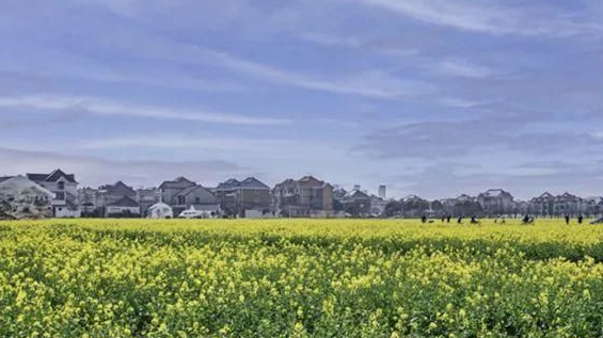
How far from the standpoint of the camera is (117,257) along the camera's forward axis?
19.4 meters

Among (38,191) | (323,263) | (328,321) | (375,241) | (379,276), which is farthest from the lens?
(38,191)

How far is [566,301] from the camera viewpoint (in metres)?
11.8

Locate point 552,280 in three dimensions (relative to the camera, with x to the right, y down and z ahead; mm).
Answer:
(4366, 1959, 13667)

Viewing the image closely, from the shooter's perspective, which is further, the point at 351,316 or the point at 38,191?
the point at 38,191

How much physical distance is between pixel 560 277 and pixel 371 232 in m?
16.5

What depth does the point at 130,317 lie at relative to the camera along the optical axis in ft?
43.8

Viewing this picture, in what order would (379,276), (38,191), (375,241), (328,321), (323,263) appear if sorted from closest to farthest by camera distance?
(328,321) → (379,276) → (323,263) → (375,241) → (38,191)

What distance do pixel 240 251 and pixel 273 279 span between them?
6.15 meters

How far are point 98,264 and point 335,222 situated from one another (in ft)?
104

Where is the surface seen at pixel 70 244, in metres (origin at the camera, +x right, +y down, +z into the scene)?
(-6.82, 2.28, 24.99)

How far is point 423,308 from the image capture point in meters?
12.2

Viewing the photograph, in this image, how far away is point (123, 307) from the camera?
13713 mm

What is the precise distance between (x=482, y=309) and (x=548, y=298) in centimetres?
110

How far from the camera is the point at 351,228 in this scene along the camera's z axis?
115 ft

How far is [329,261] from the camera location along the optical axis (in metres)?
19.3

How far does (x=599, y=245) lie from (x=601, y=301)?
13175 mm

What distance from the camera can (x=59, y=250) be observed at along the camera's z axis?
77.2 feet

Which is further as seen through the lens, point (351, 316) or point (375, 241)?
point (375, 241)

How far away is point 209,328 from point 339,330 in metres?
2.38

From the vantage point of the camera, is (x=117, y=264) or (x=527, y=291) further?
(x=117, y=264)

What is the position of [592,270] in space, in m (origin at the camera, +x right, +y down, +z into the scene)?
(6.06, 2.12, 16.24)

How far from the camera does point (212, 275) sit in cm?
1567
